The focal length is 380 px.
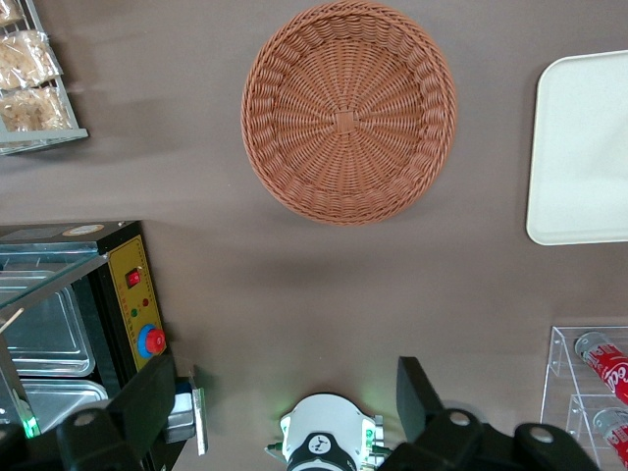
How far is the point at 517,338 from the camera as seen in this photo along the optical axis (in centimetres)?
65.1

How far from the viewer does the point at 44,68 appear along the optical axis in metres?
0.559

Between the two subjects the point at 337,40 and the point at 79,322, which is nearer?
the point at 337,40

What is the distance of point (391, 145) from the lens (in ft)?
1.848

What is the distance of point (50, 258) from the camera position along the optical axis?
567 mm

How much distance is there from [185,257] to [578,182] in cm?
63.9

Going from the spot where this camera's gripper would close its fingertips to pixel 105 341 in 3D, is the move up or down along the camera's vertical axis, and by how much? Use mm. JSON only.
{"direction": "down", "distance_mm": 106}

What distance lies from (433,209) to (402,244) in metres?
0.074

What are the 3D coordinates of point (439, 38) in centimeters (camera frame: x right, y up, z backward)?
(16.8, 27.7, -51.8)

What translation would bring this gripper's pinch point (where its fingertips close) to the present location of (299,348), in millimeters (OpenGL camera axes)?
(-20, -150, -549)

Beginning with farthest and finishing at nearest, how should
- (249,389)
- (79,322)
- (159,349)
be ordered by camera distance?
(249,389)
(159,349)
(79,322)

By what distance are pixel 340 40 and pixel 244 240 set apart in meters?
0.343

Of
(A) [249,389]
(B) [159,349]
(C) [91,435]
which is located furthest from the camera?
(A) [249,389]

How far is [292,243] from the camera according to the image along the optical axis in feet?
2.110

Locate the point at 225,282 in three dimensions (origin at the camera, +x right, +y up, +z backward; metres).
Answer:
(-0.164, -0.074, -0.683)

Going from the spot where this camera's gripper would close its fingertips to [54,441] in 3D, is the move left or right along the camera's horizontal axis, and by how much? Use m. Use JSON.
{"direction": "left", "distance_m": 0.057}

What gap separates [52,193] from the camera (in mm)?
666

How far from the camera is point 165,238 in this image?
2.192 ft

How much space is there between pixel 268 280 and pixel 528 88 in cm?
49.4

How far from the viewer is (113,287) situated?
0.579 m

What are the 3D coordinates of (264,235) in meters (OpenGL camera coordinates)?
(-0.088, 0.008, -0.644)

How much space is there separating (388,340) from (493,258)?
228 millimetres

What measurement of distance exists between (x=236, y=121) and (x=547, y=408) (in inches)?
29.03

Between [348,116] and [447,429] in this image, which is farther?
[348,116]

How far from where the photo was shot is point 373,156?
1.874 feet

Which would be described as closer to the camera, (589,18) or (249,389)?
(589,18)

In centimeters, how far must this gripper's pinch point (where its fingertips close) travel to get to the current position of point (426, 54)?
45.4
